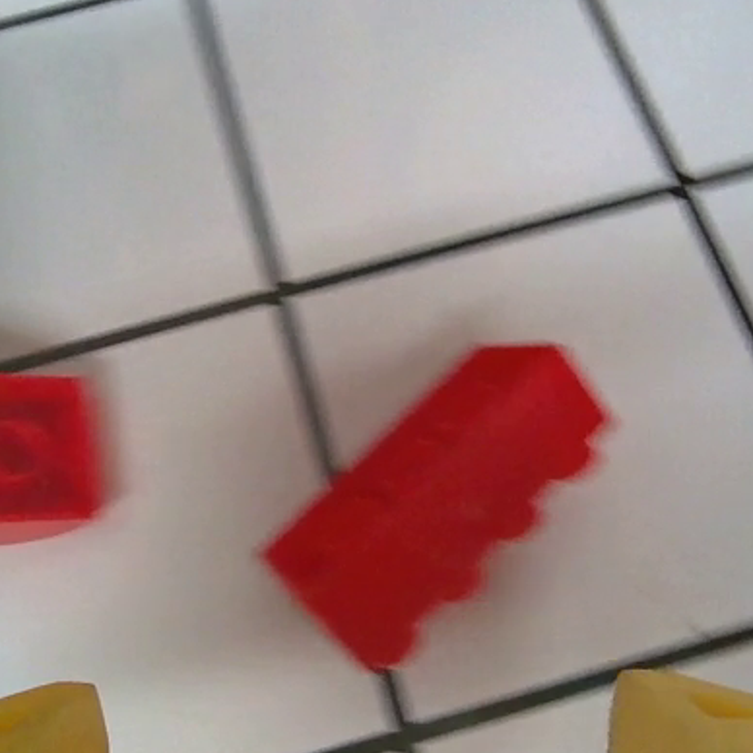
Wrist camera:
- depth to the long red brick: 0.135 metres
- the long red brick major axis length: 0.063 metres
